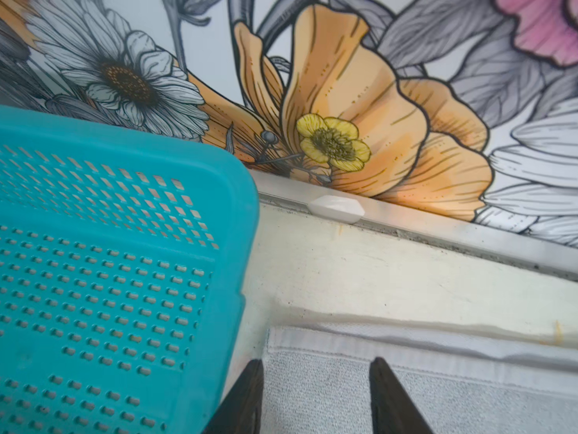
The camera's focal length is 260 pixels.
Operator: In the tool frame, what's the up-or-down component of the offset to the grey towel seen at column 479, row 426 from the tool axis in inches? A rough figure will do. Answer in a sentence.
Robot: That's 4 in down, gripper frame.
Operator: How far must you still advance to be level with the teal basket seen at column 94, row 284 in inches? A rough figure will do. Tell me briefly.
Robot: Estimated 4 in.
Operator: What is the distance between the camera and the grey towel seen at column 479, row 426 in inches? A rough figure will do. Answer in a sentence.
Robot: It's about 7 in away.
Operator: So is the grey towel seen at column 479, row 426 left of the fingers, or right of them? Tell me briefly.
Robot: Right.
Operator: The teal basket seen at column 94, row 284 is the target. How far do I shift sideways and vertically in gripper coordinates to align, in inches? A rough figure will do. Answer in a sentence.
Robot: It's 7 in left and 2 in down.
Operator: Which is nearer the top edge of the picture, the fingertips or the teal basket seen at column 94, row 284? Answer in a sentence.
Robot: The teal basket seen at column 94, row 284 is nearer the top of the picture than the fingertips.
